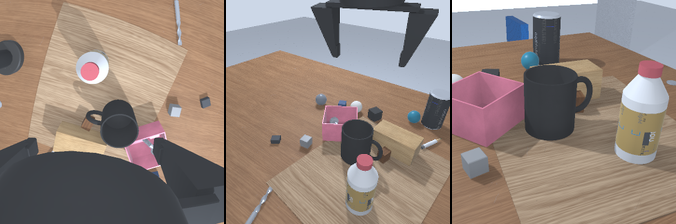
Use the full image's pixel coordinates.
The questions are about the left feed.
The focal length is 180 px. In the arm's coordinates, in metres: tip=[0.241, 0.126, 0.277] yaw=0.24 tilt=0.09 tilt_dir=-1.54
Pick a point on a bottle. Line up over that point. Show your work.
Bottle: pixel (92, 68)
Going straight down, the gripper lands at: (105, 73)
Error right in the image ≈ -0.018 m
Error up in the image ≈ 0.032 m
Image right, in the arm's axes = (cos(yaw), sin(yaw)) = (cos(0.24), sin(0.24)) = (0.971, 0.238)
Image up, in the arm's axes = (-sin(yaw), cos(yaw)) = (-0.238, 0.971)
Move = error right × image right + error up × image up = -0.018 × (0.971, 0.238) + 0.032 × (-0.238, 0.971) = (-0.025, 0.027) m
Goal = tip + move = (0.241, 0.126) + (-0.025, 0.027) = (0.216, 0.153) m
Length of the move = √((-0.025)² + 0.027²) = 0.037 m
Lined up already (within 0.02 m)? 0.037 ≥ 0.02, so no
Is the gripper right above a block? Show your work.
Block: pixel (86, 124)
Going straight down, the gripper lands at: (105, 73)
Error right in the image ≈ -0.045 m
Error up in the image ≈ -0.119 m
Image right, in the arm's axes = (cos(yaw), sin(yaw)) = (cos(0.24), sin(0.24)) = (0.971, 0.238)
Image up, in the arm's axes = (-sin(yaw), cos(yaw)) = (-0.238, 0.971)
Move = error right × image right + error up × image up = -0.045 × (0.971, 0.238) + (-0.119) × (-0.238, 0.971) = (-0.015, -0.126) m
Goal = tip + move = (0.241, 0.126) + (-0.015, -0.126) = (0.226, 0.000) m
Length of the move = √((-0.015)² + (-0.126)²) = 0.127 m
Lined up (within 0.02 m)? 0.127 ≥ 0.02, so no
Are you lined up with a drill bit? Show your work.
Drill bit: pixel (178, 21)
Going straight down, the gripper lands at: (105, 73)
Error right in the image ≈ 0.169 m
Error up in the image ≈ 0.134 m
Image right, in the arm's axes = (cos(yaw), sin(yaw)) = (cos(0.24), sin(0.24)) = (0.971, 0.238)
Image up, in the arm's axes = (-sin(yaw), cos(yaw)) = (-0.238, 0.971)
Move = error right × image right + error up × image up = 0.169 × (0.971, 0.238) + 0.134 × (-0.238, 0.971) = (0.132, 0.170) m
Goal = tip + move = (0.241, 0.126) + (0.132, 0.170) = (0.373, 0.296) m
Length of the move = √(0.132² + 0.170²) = 0.215 m
Lined up (within 0.02 m)? 0.215 ≥ 0.02, so no
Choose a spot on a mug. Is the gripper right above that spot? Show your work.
Mug: pixel (117, 125)
Going straight down, the gripper lands at: (105, 73)
Error right in the image ≈ 0.031 m
Error up in the image ≈ -0.136 m
Image right, in the arm's axes = (cos(yaw), sin(yaw)) = (cos(0.24), sin(0.24)) = (0.971, 0.238)
Image up, in the arm's axes = (-sin(yaw), cos(yaw)) = (-0.238, 0.971)
Move = error right × image right + error up × image up = 0.031 × (0.971, 0.238) + (-0.136) × (-0.238, 0.971) = (0.062, -0.125) m
Goal = tip + move = (0.241, 0.126) + (0.062, -0.125) = (0.303, 0.001) m
Length of the move = √(0.062² + (-0.125)²) = 0.140 m
Lined up (within 0.02 m)? 0.140 ≥ 0.02, so no
